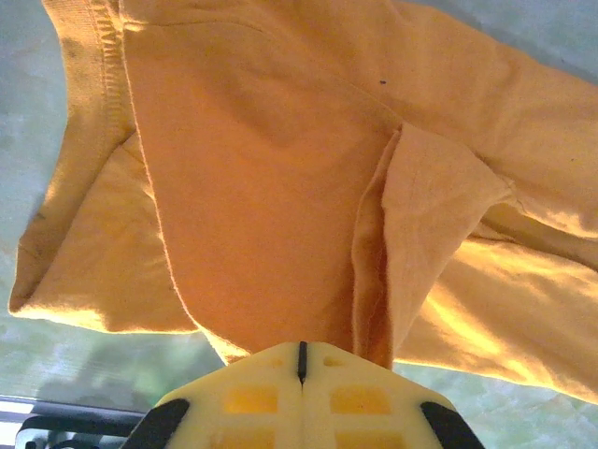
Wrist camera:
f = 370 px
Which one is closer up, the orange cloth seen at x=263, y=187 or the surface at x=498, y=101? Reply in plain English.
Weighing the orange cloth seen at x=263, y=187 against the surface at x=498, y=101 for camera distance, the nearer is the orange cloth seen at x=263, y=187.
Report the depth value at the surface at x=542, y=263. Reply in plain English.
The z-distance from the camera to the surface at x=542, y=263 is 252 millimetres.
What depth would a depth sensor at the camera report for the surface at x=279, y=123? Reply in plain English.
The surface at x=279, y=123 lies at roughly 189 millimetres from the camera.
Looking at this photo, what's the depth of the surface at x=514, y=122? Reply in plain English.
The surface at x=514, y=122 sits 225 millimetres from the camera.
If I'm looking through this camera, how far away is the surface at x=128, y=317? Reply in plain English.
The scene depth at the surface at x=128, y=317 is 207 millimetres.
